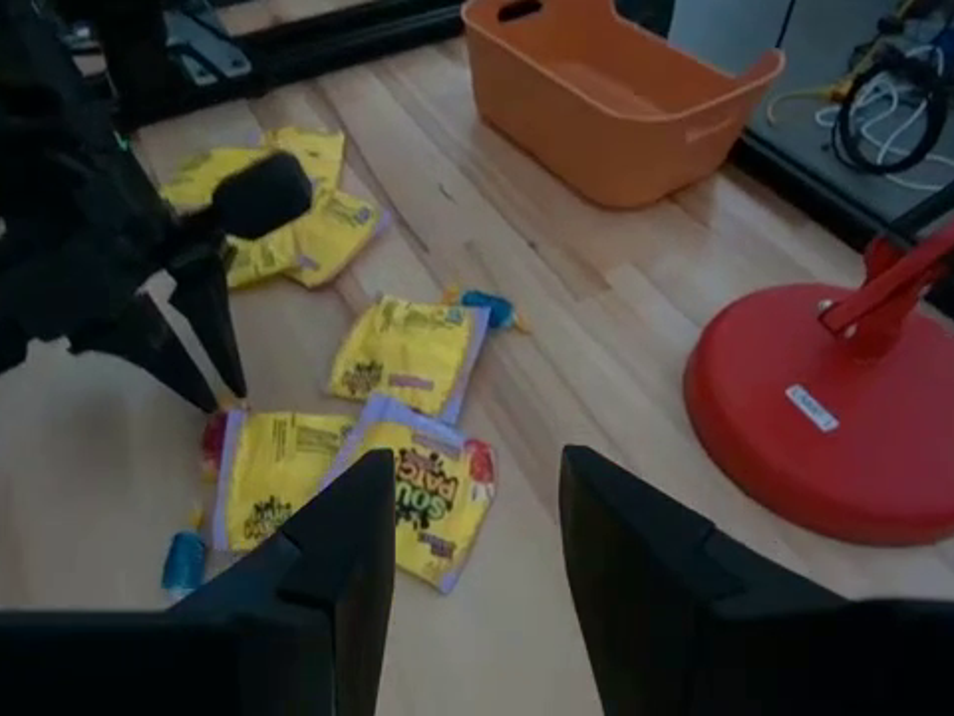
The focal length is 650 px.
Question: In gripper-forward terms, how far away is the colourful packet located at x=446, y=474 from the tips? Tell me briefly.
Answer: Roughly 17.8 centimetres.

Question: Find how much the colourful packet located at x=446, y=474 is above or below the end effector axis, per the wrist camera. Tell me briefly.
Answer: 10.6 centimetres down relative to the gripper axis.

